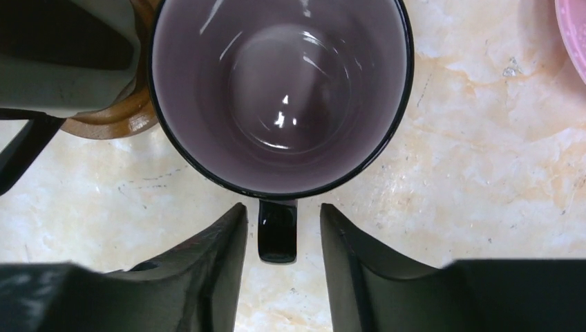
[request] Figure out whether the round brown coaster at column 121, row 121 lies left or right of the hand.
[reply] Left
[request] distance left right from fingers to the black mug at column 281, row 79?
[reply] 0.2 cm to the left
[request] Quick check: fingertips to the black mug at column 281, row 79, along the approach axis, how far?
[reply] 5.8 cm
[request] Tell me the distance between the camera and the round brown coaster.
[reply] 18.8 cm
